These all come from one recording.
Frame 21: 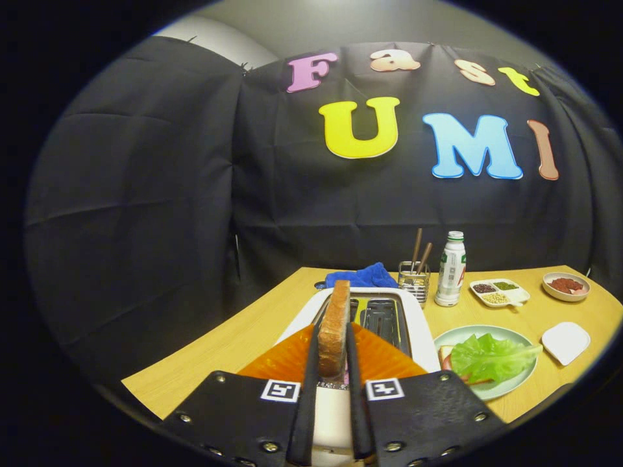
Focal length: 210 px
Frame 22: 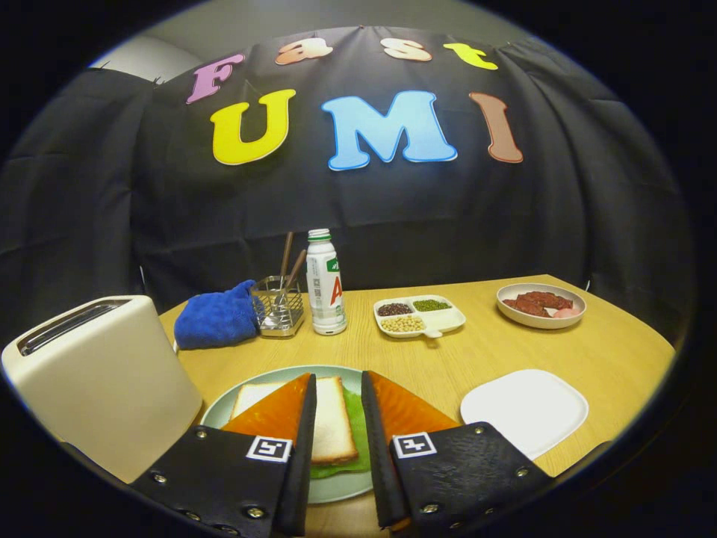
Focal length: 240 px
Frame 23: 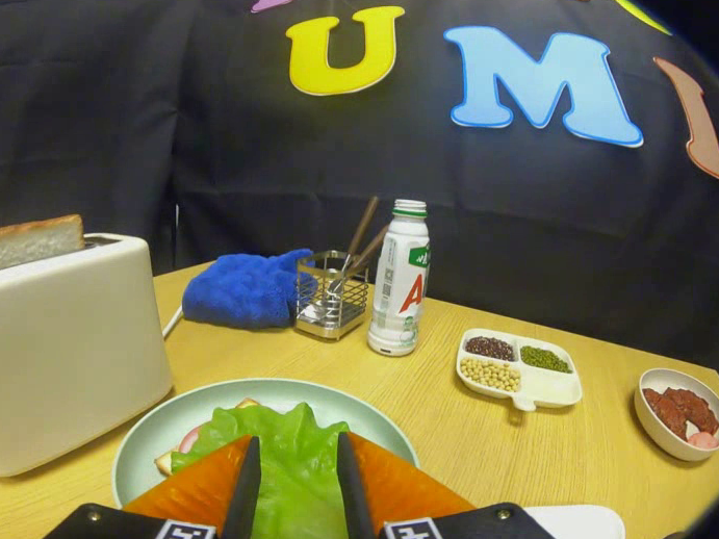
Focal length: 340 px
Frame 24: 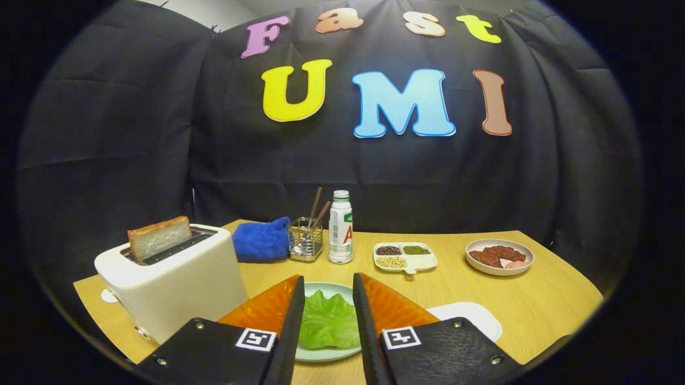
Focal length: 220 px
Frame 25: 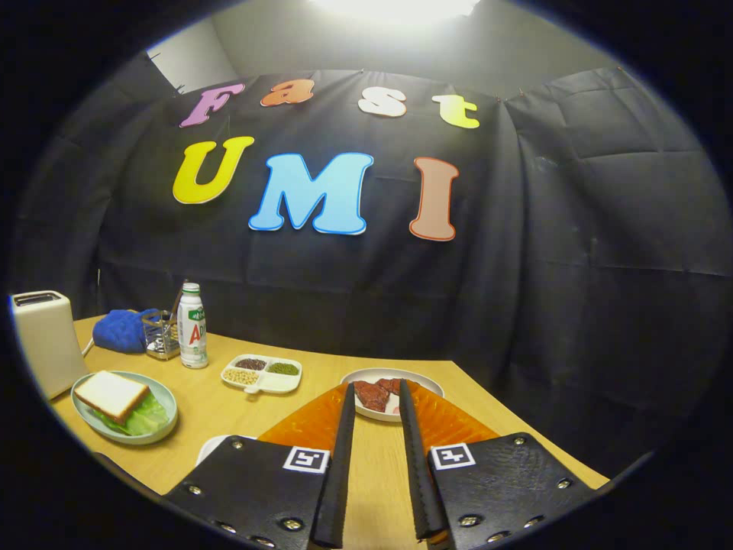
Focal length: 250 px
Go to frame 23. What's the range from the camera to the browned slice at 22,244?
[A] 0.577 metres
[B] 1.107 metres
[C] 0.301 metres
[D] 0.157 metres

[D] 0.157 metres

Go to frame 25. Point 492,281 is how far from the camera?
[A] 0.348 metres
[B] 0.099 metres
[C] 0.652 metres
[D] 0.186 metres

[C] 0.652 metres

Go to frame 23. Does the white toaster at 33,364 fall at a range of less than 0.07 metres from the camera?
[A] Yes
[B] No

[B] No

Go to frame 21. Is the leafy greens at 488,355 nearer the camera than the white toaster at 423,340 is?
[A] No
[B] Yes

[A] No

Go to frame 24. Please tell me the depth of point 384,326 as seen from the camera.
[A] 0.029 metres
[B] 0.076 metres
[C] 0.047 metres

[B] 0.076 metres

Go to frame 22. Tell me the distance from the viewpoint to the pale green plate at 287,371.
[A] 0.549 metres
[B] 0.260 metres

[B] 0.260 metres

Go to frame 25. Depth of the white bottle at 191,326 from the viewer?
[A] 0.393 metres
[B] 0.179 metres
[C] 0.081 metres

[A] 0.393 metres

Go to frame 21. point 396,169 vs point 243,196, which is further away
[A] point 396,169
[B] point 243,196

[B] point 243,196

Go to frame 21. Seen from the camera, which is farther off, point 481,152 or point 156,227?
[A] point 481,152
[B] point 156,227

[B] point 156,227

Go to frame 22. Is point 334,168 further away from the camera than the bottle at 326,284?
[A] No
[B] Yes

[B] Yes

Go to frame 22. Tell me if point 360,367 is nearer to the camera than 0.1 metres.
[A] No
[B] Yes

[A] No

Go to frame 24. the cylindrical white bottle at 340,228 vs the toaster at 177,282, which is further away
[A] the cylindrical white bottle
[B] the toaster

[A] the cylindrical white bottle

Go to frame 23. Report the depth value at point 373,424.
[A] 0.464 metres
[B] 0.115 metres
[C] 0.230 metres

[C] 0.230 metres

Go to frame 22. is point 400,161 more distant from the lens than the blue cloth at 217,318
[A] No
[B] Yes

[B] Yes

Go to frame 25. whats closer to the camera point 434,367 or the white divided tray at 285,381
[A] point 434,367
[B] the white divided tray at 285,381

[B] the white divided tray at 285,381

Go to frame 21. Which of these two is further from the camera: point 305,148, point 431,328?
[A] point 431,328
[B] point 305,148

[B] point 305,148

